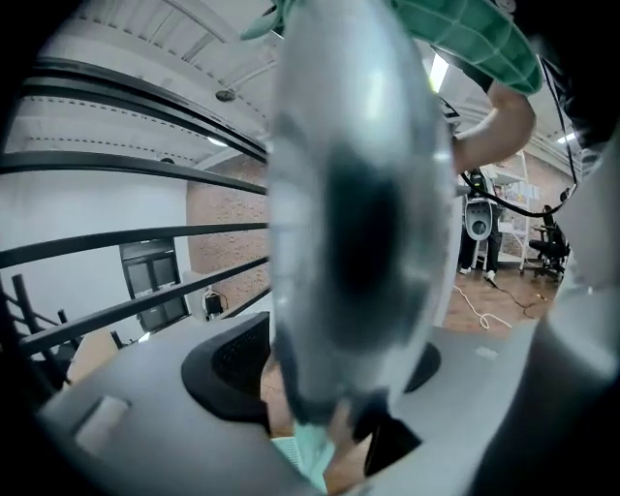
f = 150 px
the surface at 257,234 observed depth: 3.42 meters
closer to camera (the surface at 181,256 vs the surface at 249,212): The surface at 249,212
the surface at 249,212 → the surface at 182,197 length: 3.51 meters
distant one of the surface at 182,197, the surface at 243,259: The surface at 182,197
distance camera to the surface at 176,204: 4.10 meters
direct distance the surface at 243,259–the surface at 176,204: 3.61 meters
